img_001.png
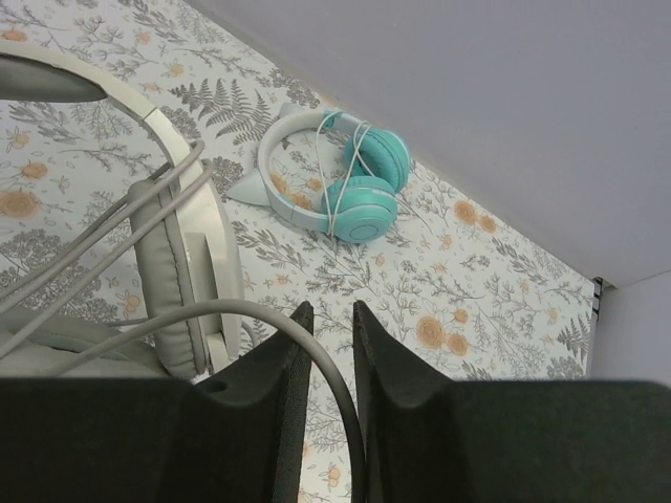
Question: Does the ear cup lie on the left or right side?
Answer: Left

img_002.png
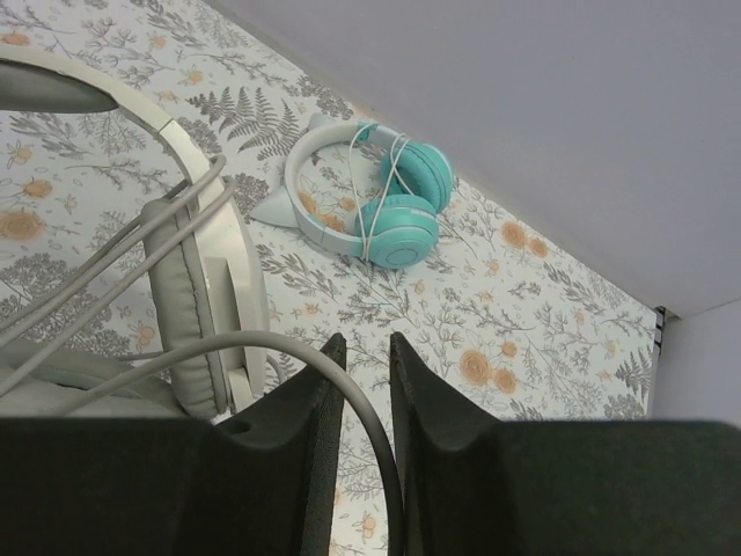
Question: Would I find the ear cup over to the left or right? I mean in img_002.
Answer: Left

